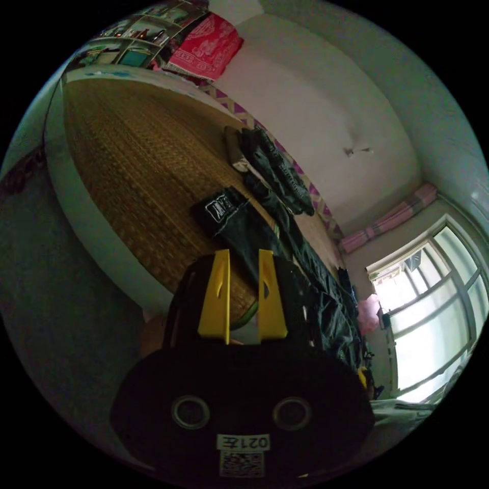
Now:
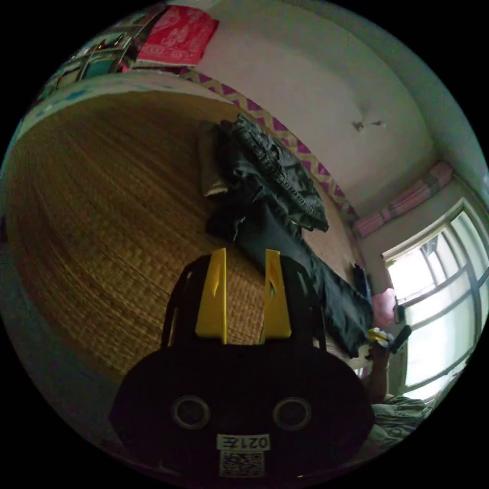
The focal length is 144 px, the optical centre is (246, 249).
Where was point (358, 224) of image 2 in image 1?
[344, 241]
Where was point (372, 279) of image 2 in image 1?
[356, 290]
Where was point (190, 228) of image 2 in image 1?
[225, 177]
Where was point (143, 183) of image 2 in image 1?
[196, 145]
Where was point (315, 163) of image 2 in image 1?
[307, 182]
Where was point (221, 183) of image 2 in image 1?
[244, 160]
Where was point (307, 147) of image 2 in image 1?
[301, 168]
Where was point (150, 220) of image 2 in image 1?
[202, 162]
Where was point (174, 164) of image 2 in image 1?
[212, 145]
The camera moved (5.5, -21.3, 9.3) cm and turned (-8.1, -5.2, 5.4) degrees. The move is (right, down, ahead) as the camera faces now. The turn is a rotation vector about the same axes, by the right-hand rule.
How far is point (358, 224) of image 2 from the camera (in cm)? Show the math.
Same point in image 1: (344, 241)
Lens distortion: too large to triangulate
Estimated depth ≈ 201.0 cm
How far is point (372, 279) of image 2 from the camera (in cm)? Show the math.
Same point in image 1: (356, 290)
Lens distortion: too large to triangulate
Estimated depth ≈ 157.7 cm
